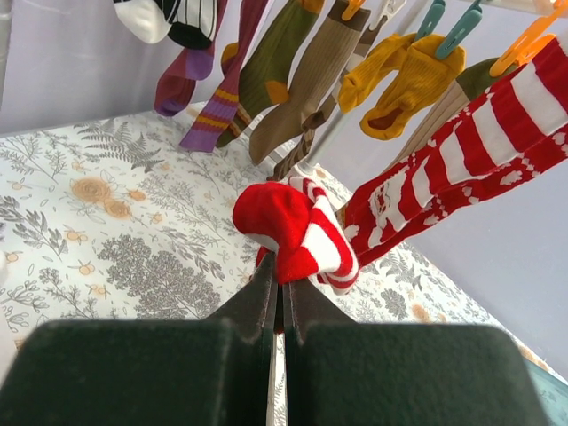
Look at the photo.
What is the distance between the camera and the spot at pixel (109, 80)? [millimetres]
543 mm
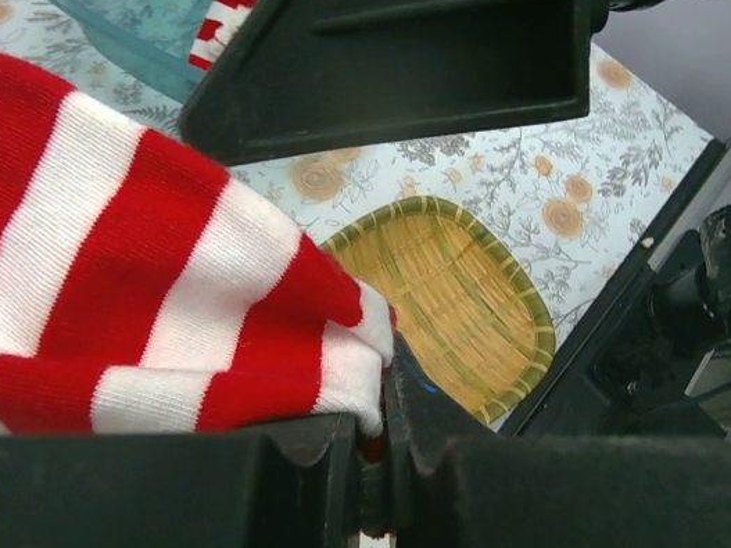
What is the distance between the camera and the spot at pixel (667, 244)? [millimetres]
492 mm
